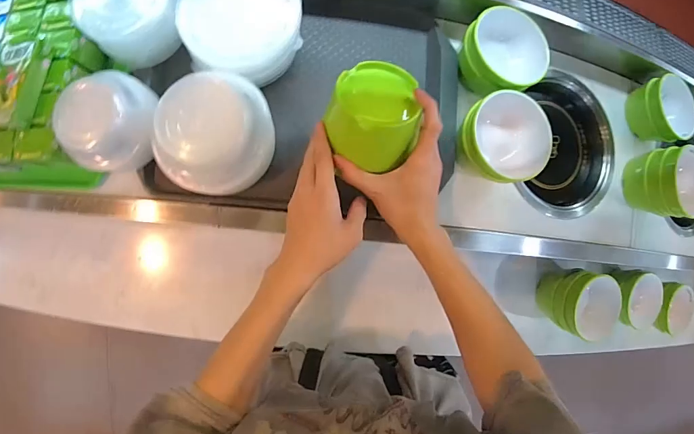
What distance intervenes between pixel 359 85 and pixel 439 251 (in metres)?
0.191

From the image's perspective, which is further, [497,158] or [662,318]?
[662,318]

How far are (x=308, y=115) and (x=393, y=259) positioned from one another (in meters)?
0.293

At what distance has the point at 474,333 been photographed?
1.331 feet

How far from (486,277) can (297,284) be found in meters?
0.447

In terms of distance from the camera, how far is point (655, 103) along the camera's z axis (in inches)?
20.86

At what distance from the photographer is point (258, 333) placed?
0.380 m

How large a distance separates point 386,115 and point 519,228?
12.41 inches

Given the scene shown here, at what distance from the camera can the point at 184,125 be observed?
1.226 ft

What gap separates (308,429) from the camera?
39.2 centimetres

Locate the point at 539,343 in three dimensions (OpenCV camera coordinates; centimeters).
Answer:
(40.5, 25.6, 77.2)

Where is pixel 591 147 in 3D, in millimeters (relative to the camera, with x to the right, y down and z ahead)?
(437, -127, 644)

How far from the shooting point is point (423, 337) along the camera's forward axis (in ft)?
2.304

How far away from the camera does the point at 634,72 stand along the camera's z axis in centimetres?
60.8

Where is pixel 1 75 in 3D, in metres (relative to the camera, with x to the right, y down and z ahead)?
(-0.387, -0.170, 0.332)

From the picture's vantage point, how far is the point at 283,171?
21.11 inches

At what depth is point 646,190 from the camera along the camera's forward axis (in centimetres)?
55.5

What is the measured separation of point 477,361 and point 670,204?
1.406ft

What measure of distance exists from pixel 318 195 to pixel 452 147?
21.5 cm
